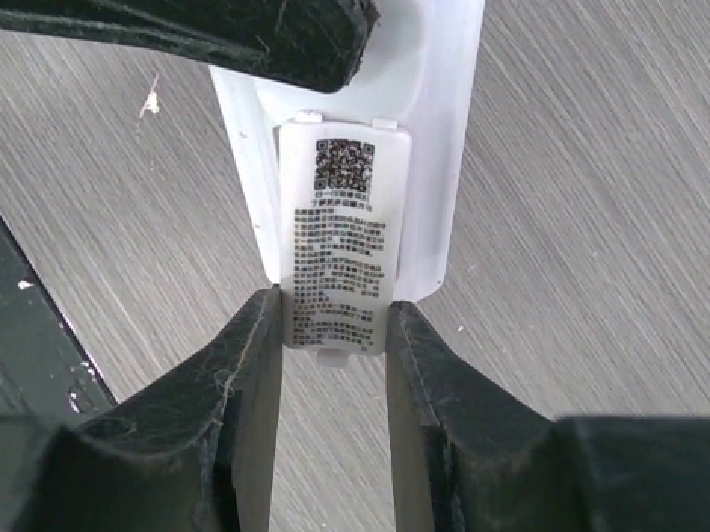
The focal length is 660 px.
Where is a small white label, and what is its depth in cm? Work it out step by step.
Pixel: (346, 159)
Endpoints: (280, 230), (400, 238)
Apparent size = √((400 - 280)² + (238 - 230)²) = 120 px
Real size ≈ 2.4 cm
Depth = focal length × real size / apparent size = 660 × 2.4 / 120 = 13.2 cm
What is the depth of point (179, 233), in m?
0.340
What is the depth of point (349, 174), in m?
0.123
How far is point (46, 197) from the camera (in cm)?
34.1
